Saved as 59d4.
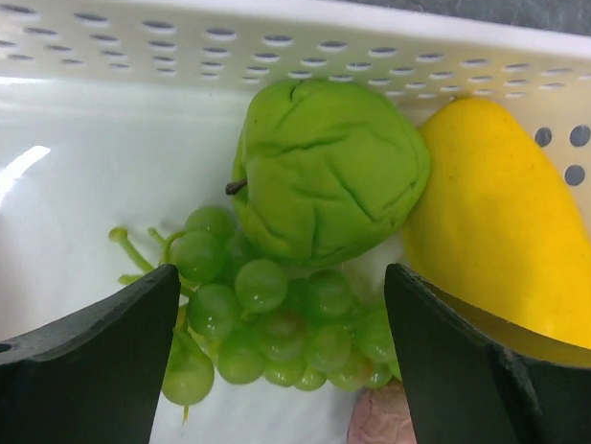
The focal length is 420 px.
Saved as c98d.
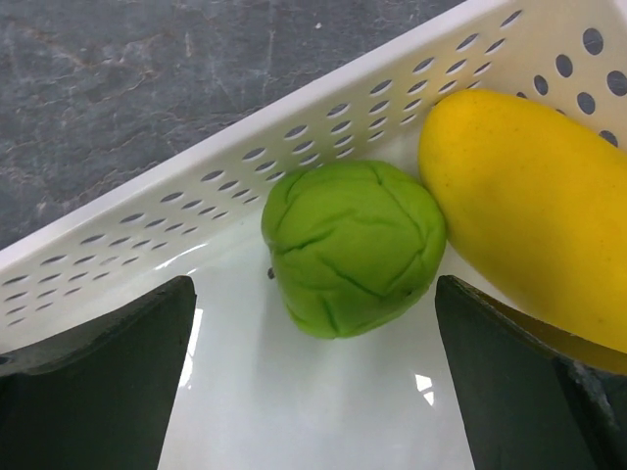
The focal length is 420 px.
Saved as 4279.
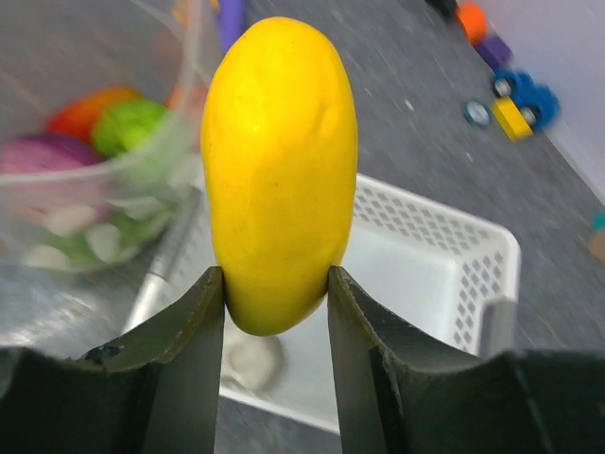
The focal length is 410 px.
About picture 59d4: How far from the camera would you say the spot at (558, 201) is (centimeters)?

The depth is 14 cm.

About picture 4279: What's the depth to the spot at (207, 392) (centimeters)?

Approximately 10 cm.

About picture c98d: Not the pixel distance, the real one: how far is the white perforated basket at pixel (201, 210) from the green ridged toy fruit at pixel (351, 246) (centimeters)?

Best guess: 6 cm.

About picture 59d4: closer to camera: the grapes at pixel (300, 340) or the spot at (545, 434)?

It looks like the spot at (545, 434) is nearer.

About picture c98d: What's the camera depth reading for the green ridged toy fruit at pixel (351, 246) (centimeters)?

That's 14 cm.

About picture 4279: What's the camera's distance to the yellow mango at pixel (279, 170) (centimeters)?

13 cm from the camera.

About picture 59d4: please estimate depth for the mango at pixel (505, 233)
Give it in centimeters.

Looks like 14 cm.

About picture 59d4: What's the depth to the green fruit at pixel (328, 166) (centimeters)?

Somewhere near 12 cm.

